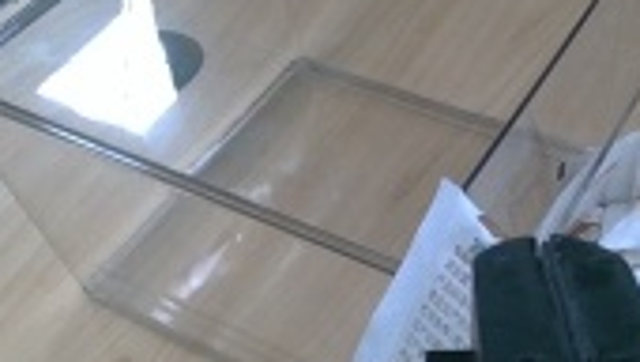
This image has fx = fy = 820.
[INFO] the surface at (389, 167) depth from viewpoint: 35.4cm
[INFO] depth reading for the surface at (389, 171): 35.2cm
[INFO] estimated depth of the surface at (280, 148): 37.3cm
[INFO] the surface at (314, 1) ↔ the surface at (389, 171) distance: 8.5cm
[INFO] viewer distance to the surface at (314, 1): 37.8cm
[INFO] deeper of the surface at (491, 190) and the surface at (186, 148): the surface at (186, 148)
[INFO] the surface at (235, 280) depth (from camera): 24.3cm
